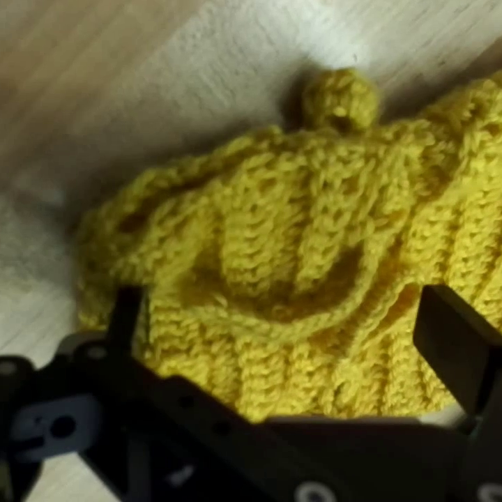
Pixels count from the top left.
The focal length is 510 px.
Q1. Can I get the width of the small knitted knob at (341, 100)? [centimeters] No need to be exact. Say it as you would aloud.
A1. Two centimetres.

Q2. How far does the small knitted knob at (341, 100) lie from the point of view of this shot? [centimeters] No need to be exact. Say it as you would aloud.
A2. Fourteen centimetres.

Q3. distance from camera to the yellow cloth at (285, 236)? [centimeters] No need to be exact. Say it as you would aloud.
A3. Fifteen centimetres.

